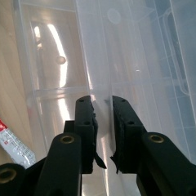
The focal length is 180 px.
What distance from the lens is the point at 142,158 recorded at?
7.2cm

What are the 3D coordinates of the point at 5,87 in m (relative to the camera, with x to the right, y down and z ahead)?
(-0.130, -0.014, 0.240)

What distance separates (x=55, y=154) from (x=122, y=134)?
1.26 inches

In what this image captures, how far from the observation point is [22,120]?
0.807ft

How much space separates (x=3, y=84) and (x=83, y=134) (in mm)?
208

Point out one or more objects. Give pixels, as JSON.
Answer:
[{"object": "thin clear inner wall", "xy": [102, 74]}]

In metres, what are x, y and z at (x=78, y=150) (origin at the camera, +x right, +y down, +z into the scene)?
(-0.007, 0.019, 0.064)

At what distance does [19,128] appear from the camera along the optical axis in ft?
0.796

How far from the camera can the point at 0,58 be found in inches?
9.57

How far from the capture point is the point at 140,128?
0.078 m

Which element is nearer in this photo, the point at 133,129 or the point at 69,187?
the point at 69,187

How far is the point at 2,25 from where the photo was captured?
25.3 cm

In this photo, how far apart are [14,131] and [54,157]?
0.206 metres

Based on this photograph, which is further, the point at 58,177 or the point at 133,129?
the point at 133,129

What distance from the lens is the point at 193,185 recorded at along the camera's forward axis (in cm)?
5.1

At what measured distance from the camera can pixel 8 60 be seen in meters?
0.249

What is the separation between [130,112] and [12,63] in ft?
0.732

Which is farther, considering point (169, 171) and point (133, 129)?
point (133, 129)
